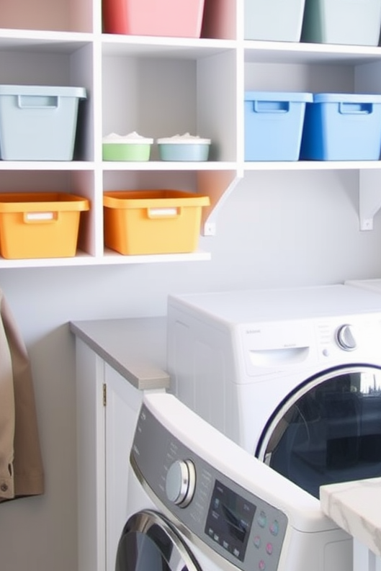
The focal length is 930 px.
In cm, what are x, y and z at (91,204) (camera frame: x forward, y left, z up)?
(262, 28, 23)

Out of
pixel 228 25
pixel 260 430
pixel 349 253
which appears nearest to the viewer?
pixel 260 430

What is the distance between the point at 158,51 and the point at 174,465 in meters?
1.61

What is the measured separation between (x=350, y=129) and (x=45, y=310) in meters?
1.10

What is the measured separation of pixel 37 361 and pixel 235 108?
3.28ft

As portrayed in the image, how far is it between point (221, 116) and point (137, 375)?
91 centimetres

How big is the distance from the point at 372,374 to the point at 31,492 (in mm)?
1102

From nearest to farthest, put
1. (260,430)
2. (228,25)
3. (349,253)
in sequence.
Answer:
(260,430) < (228,25) < (349,253)

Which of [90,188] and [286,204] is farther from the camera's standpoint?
[286,204]

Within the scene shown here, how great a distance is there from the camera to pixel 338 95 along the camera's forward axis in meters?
2.79

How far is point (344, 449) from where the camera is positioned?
2354 millimetres

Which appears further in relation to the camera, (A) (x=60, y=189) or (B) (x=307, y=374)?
(A) (x=60, y=189)

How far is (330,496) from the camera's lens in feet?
3.77

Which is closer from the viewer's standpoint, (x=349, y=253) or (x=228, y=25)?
(x=228, y=25)

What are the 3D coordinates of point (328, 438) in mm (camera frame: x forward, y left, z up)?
(2348, -348, -384)

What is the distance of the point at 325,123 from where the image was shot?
110 inches

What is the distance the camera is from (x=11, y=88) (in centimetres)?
250

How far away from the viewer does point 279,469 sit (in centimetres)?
229

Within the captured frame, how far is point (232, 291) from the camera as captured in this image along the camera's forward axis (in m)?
2.90

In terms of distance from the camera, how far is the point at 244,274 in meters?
3.12

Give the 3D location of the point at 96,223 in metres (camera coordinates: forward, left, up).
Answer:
(2.60, 0.26, 0.17)

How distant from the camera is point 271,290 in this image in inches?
113

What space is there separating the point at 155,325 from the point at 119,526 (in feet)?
2.08
